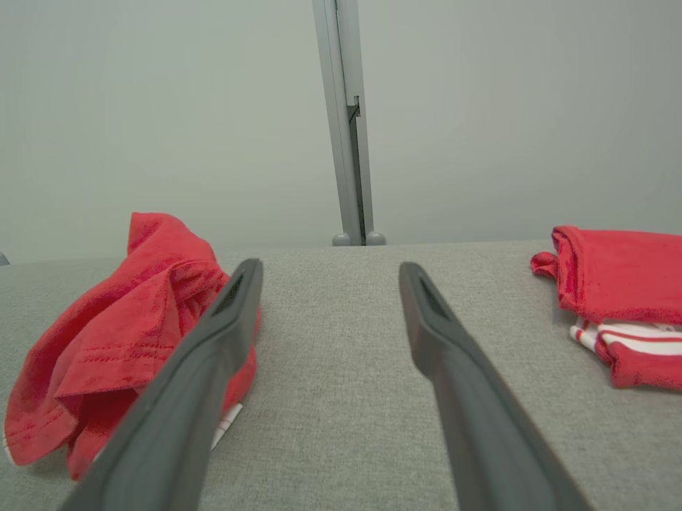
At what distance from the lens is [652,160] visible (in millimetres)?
547

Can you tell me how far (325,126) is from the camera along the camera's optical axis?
613 mm

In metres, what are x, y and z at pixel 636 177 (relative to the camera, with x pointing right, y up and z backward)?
(0.488, 0.130, -0.564)

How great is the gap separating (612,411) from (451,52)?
519 millimetres

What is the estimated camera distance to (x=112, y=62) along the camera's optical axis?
61.1 cm

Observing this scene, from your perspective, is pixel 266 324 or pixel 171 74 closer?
pixel 266 324

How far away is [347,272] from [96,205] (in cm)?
72.1

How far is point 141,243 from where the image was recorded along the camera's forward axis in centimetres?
19.5

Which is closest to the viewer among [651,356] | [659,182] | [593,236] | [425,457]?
[425,457]

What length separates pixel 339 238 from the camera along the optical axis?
712 millimetres

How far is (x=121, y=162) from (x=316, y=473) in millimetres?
761

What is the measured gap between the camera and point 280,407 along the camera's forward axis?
217mm

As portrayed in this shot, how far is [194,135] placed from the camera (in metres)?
0.658

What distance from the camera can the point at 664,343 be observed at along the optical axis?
0.212 m

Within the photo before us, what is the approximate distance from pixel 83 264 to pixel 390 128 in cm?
52.1

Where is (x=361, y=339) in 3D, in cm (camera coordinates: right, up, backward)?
(1.5, -6.3, -26.1)

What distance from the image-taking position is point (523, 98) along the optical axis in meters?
0.538

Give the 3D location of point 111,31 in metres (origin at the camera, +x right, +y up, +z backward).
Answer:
(-0.407, 0.397, -0.584)

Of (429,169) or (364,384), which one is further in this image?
(429,169)

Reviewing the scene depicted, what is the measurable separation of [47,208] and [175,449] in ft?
3.354

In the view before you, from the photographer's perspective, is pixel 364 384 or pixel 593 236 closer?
pixel 364 384

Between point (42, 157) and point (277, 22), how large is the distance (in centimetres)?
61.2

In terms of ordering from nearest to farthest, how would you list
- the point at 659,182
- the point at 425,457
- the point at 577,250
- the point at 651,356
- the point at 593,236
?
the point at 425,457 < the point at 651,356 < the point at 577,250 < the point at 593,236 < the point at 659,182
